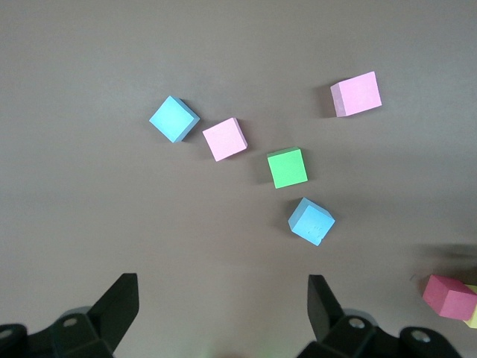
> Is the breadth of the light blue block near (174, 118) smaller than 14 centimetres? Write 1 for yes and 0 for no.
1
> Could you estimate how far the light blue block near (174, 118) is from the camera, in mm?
521 millimetres
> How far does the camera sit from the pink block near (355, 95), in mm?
496 millimetres
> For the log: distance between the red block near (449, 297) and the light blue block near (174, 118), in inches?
24.8 inches
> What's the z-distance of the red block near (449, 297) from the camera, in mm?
562 millimetres
